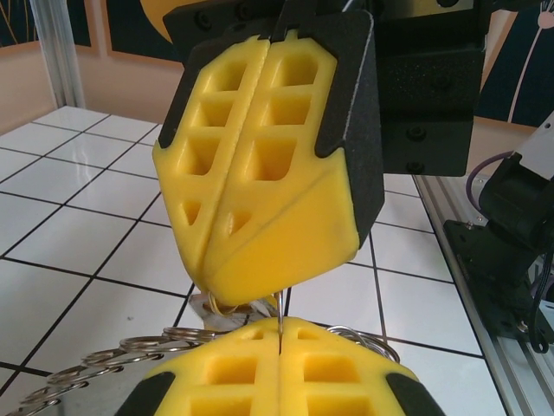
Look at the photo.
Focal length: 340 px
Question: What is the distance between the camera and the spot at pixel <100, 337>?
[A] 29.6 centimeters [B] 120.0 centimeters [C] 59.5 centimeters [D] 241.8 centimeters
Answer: A

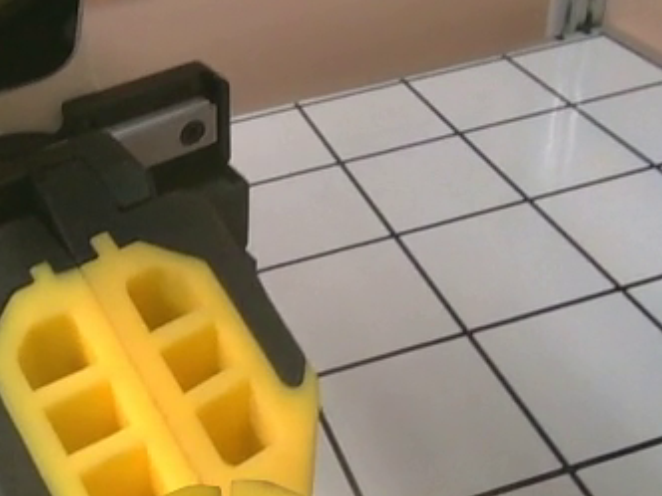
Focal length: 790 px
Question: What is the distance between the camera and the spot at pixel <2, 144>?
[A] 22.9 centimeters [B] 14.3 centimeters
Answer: B

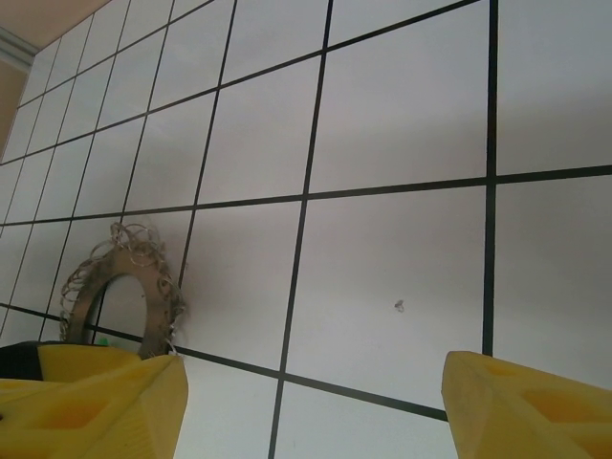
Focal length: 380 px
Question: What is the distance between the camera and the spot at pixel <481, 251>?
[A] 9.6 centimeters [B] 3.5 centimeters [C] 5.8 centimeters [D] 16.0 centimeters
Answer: D

